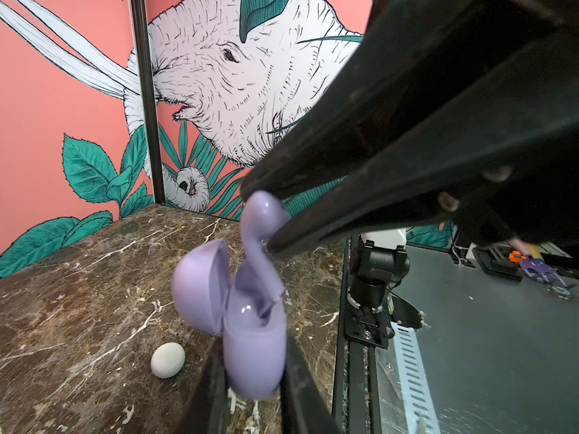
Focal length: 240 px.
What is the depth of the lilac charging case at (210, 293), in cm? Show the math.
Physical size ≈ 3.5 cm
Edge pixels: (172, 292), (281, 295)
Size in the image = √((281 − 172)² + (295 − 292)²) = 109 px
Distance = focal length × physical size ÷ size in the image = 240 × 3.5 ÷ 109 = 7.7 cm
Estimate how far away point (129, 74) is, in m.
0.84
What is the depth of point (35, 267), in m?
0.58
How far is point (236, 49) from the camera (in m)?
0.74
